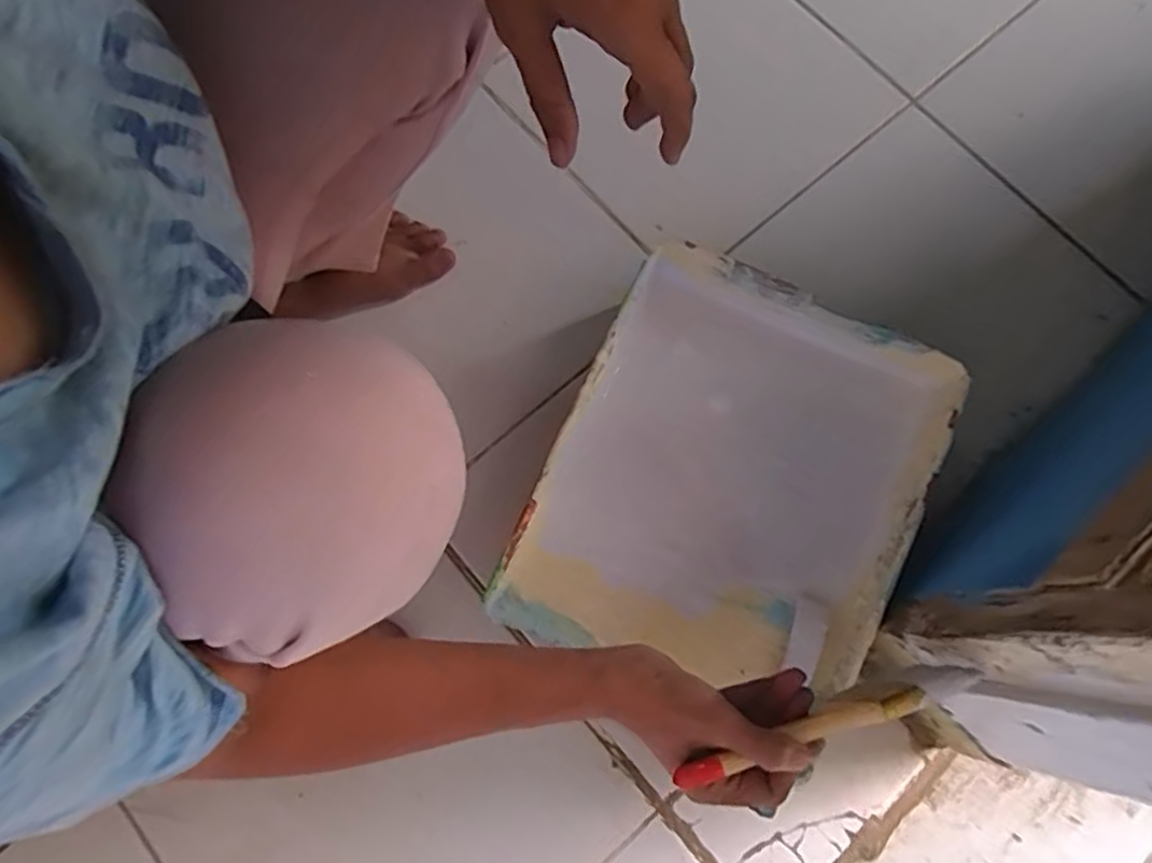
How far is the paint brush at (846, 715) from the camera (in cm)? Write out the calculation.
Opposite edges: (672, 776), (978, 670)
True size parallel to the image plane ≈ 18.5 cm
Size in pixels = √((978 - 672)² + (776 - 670)²) = 324 px
Focal length ≈ 710 px
Distance from the camera = focal length × true size / size in pixels = 710 × 18.5 / 324 = 40.5 cm
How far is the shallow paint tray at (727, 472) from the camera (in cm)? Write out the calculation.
Opposite edges: (728, 257), (558, 645)
True size parallel to the image plane ≈ 35.2 cm
Size in pixels = √((728 - 558)² + (645 - 257)²) = 424 px
Distance from the camera = focal length × true size / size in pixels = 710 × 35.2 / 424 = 58.9 cm
